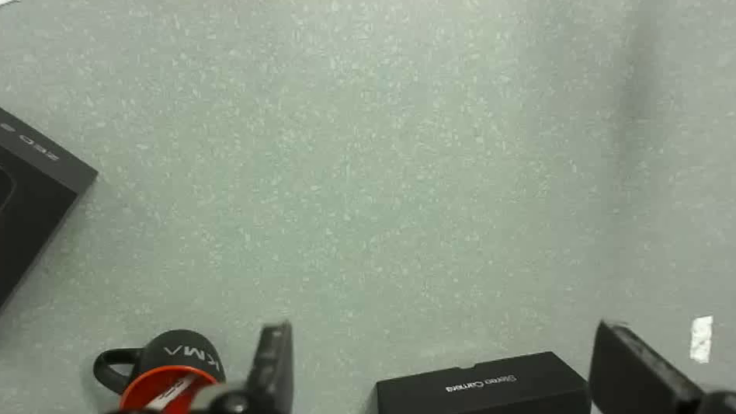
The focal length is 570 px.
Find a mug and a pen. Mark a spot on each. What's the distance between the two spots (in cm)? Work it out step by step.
Mug: pixel (178, 352), depth ≈ 48.1 cm
Pen: pixel (172, 390), depth ≈ 49.9 cm
Difference across the image ≈ 3.7 cm
Depth difference = 49.9 - 48.1 = 1.8 cm
Distance = sqrt(difference across the image^2 + depth difference^2) = sqrt(3.7^2 + 1.8^2) = 4.1 cm
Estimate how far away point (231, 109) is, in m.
0.48
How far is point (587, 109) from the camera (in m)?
0.54
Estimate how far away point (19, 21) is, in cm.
42.9
